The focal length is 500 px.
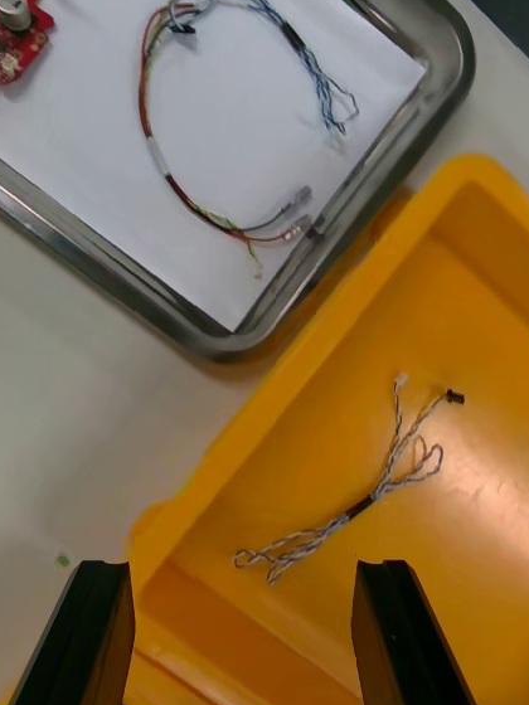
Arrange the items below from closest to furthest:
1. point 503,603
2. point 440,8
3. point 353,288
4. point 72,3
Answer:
point 353,288 < point 72,3 < point 440,8 < point 503,603

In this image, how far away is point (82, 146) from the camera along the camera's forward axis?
28.4cm

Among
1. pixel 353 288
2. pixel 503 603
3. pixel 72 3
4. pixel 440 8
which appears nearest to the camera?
pixel 353 288

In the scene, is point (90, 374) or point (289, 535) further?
point (289, 535)

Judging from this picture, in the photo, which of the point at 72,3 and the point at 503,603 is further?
the point at 503,603

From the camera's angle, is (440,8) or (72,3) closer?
(72,3)

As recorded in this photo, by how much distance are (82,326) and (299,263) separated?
136 millimetres

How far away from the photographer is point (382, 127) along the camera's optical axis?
0.31 meters

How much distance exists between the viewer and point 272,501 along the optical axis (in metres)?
0.32

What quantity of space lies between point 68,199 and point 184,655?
0.25 meters

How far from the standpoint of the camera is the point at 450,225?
0.31 m

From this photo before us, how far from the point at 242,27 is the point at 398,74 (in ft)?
0.34

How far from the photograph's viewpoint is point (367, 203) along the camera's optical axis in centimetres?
30.0

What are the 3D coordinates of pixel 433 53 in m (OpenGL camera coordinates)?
(0.107, 0.190, -0.309)

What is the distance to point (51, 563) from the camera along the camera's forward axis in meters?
0.29

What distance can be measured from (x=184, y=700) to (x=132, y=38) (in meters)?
0.36

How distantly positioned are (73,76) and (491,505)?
0.38m

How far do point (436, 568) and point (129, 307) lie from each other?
261mm

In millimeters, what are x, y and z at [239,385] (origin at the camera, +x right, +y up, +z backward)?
(-15, -20, -310)

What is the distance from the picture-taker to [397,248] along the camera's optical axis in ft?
0.83

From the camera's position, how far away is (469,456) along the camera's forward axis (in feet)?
1.10

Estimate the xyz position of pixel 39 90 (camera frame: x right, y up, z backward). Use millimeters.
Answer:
(-132, 154, -278)

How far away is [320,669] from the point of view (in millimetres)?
326
